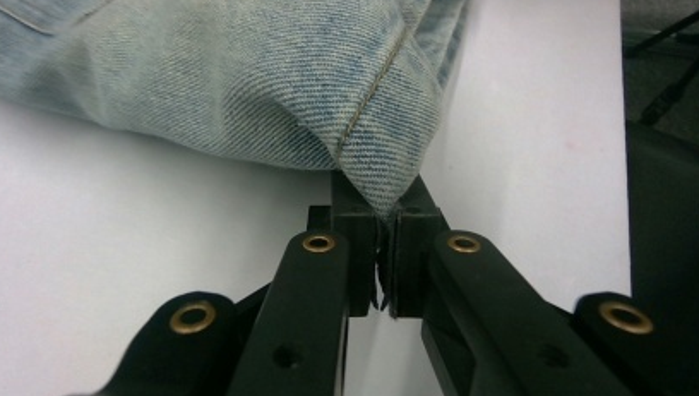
(1) Could you figure out which of the spot at pixel (295, 300) and the hem seen at (377, 180) is farther away?
Solution: The hem seen at (377, 180).
(2) Could you figure out which of the spot at pixel (314, 14) and the spot at pixel (460, 319) is farther away?
Solution: The spot at pixel (314, 14).
(3) Guess how far the spot at pixel (427, 163) is from the lens.
Solution: 13.7 cm.
(4) Give me the depth of the spot at pixel (538, 110).
Solution: 14.6 cm.
(5) need distance the spot at pixel (460, 319) to the hem seen at (377, 180)
Solution: 3.7 cm.
